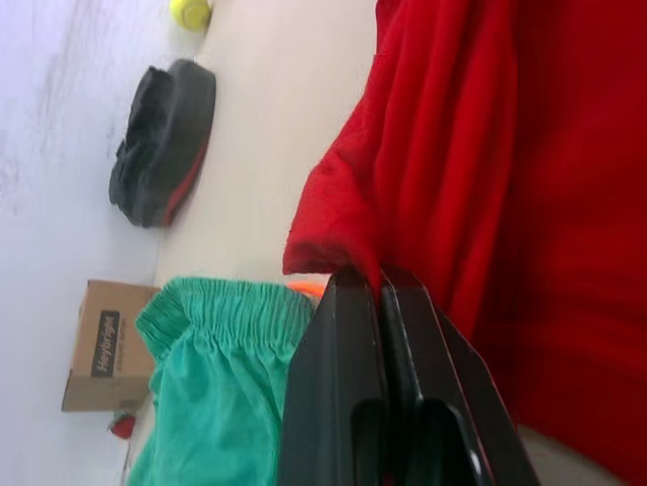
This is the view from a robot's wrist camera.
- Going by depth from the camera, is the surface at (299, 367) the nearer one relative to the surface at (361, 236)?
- Yes
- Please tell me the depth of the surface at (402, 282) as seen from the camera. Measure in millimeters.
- 74 mm, roughly.
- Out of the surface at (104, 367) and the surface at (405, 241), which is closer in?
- The surface at (405, 241).
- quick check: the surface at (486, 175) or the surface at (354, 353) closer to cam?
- I'd say the surface at (354, 353).
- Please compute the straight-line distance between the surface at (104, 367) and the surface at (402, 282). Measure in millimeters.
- That's roughly 514 mm.
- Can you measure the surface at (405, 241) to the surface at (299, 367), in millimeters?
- Looks like 44 mm.
